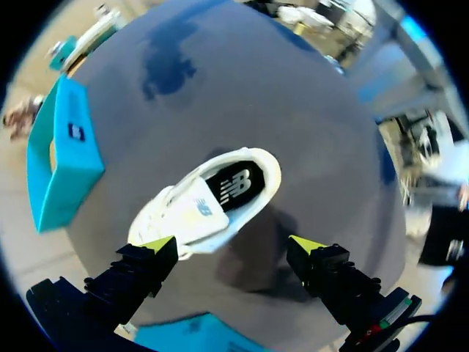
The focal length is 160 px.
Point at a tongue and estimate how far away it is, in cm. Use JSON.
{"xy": [197, 211], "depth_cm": 16.9}
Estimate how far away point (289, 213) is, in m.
0.27
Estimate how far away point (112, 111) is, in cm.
27.0
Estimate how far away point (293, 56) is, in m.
0.28
